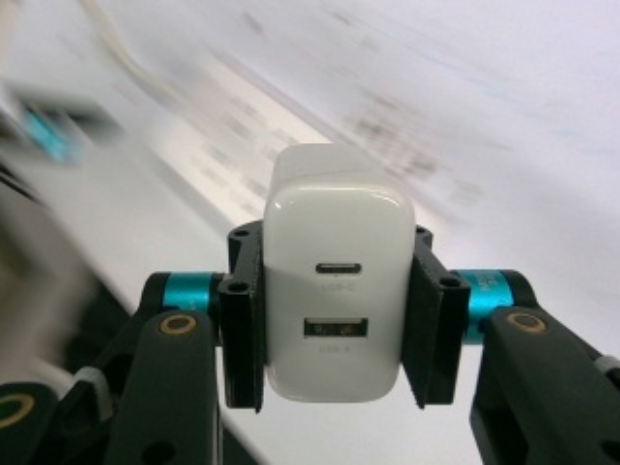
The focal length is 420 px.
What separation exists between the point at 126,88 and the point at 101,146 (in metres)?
0.06

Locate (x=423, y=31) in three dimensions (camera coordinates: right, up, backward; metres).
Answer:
(0.075, 0.133, -0.284)

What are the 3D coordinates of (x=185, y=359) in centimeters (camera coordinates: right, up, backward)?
(-1.9, -1.9, -6.2)

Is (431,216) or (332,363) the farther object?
(431,216)

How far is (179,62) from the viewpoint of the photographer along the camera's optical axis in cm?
35.3

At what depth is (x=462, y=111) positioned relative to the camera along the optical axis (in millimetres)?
273

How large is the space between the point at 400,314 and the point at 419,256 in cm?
1.3

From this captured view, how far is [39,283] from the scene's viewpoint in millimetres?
437

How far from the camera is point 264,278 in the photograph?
0.298 ft

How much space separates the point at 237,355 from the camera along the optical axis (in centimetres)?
8.2

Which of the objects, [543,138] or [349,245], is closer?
[349,245]

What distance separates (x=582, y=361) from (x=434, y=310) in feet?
0.08

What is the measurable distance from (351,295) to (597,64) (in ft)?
0.81

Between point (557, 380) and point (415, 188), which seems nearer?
point (557, 380)

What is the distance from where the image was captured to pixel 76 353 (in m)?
0.38

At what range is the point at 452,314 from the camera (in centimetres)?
8.1

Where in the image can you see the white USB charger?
(340, 291)

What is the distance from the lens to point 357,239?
0.285ft
